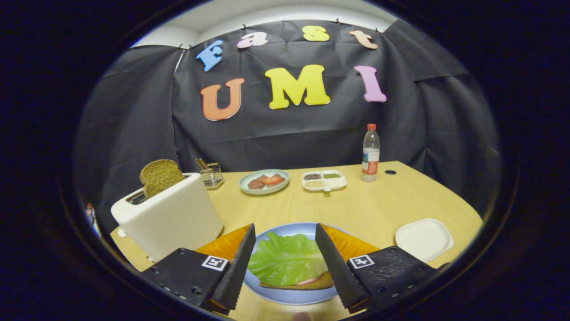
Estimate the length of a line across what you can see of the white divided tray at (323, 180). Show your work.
True size ≈ 17.1 cm
Edge pixels: (301, 182), (346, 179)
Apparent size = √((346 − 301)² + (182 − 179)²) = 45 px
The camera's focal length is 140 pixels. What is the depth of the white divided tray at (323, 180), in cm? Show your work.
Depth = focal length × true size ÷ apparent size = 140 × 17.1 ÷ 45 = 53.2 cm
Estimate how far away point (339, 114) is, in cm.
74.8
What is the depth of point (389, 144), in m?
0.758
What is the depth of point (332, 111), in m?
0.749
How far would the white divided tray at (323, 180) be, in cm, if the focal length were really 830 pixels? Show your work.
Depth = focal length × true size ÷ apparent size = 830 × 17.1 ÷ 45 = 315.4 cm
